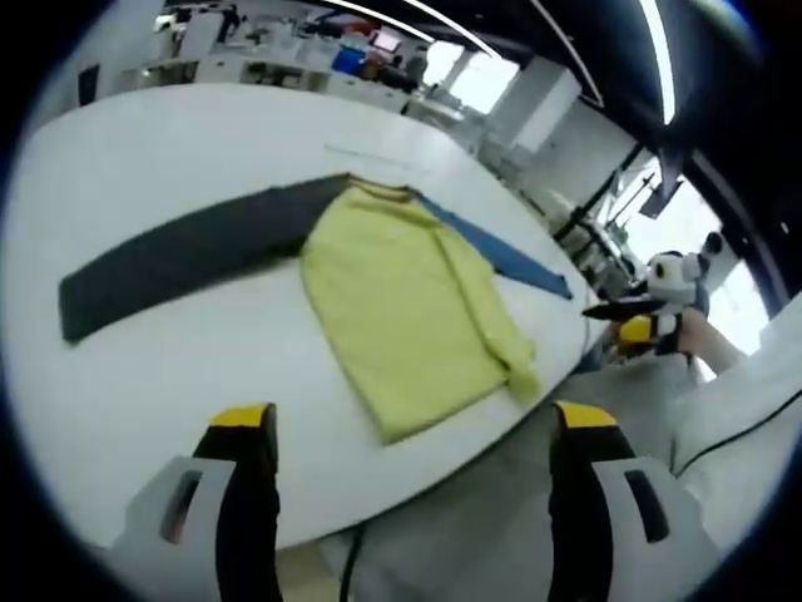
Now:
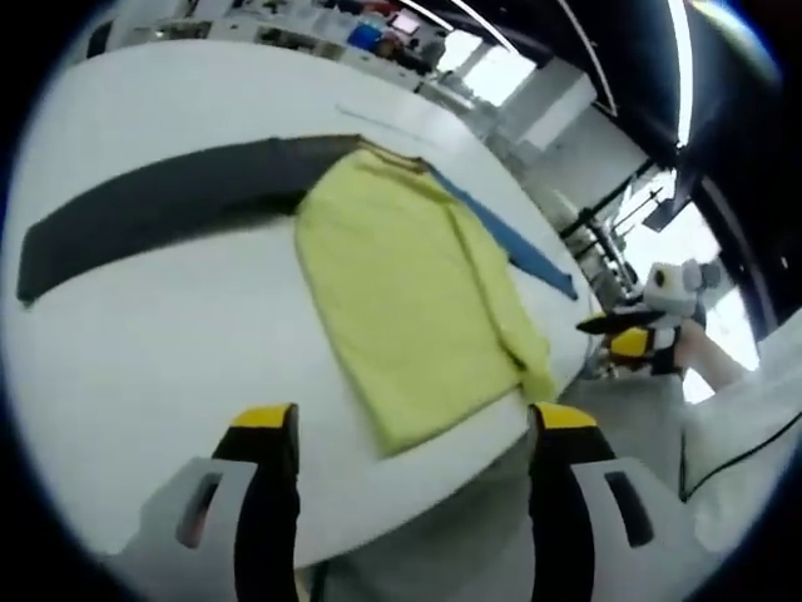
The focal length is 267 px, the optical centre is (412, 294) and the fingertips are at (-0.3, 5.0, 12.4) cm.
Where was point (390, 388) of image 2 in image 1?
[386, 390]
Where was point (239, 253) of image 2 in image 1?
[258, 294]
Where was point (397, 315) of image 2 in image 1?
[391, 333]
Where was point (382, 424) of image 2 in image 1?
[381, 418]
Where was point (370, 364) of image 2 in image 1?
[371, 374]
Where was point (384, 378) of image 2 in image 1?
[381, 383]
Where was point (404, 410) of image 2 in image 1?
[400, 406]
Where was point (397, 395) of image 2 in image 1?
[393, 396]
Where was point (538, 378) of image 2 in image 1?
[522, 376]
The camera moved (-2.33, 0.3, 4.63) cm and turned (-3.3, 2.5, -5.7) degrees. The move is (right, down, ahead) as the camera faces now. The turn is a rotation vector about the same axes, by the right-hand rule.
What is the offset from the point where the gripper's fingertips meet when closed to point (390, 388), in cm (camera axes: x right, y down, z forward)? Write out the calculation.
In image 1: (386, 390)
Lens distortion: small
Corrected for the turn = (386, 390) rotated by (3.3, -2.5, 5.7) degrees = (366, 370)
Shift in x = 366 − 390 = -24 px
Pixels from centre = 366 − 412 = -46 px
Depth = (focal length × move right − pixels from centre × move ahead) / shift = (267 × (-2.33) − (-46) × 4.63) / (-24) = (-622.11 − (-212.98)) / (-24) = -409.13 / (-24) = 17.0 cm
Right of the camera ≈ -1.5 cm
Down from the camera ≈ 6.3 cm
Offset = (right, down, depth) − fingertips = (-1.5, 6.3, 17.0) − (-0.3, 5.0, 12.4) = (-1.2, 1.3, 4.6) cm
Between the fingers? no
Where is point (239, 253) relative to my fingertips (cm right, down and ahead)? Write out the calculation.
In image 1: (258, 294)
Lens distortion: too large to triangulate
Depth by eye ≈ 16.2 cm
Right of the camera ≈ -12.5 cm
Down from the camera ≈ -2.9 cm
Offset = (right, down, depth) − fingertips = (-12.5, -2.9, 16.2) − (-0.3, 5.0, 12.4) = (-12.2, -7.9, 3.8) cm
Between the fingers? no
